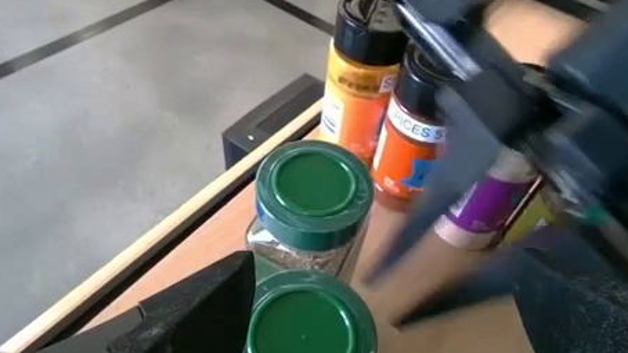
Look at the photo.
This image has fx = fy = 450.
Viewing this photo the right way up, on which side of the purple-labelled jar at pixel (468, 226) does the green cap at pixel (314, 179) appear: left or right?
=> left
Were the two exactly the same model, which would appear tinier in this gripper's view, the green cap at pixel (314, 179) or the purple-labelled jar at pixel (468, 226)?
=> the purple-labelled jar
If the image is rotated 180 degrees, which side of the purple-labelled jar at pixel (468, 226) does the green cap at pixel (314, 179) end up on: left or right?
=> right
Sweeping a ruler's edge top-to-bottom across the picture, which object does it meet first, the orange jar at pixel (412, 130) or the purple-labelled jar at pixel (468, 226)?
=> the orange jar
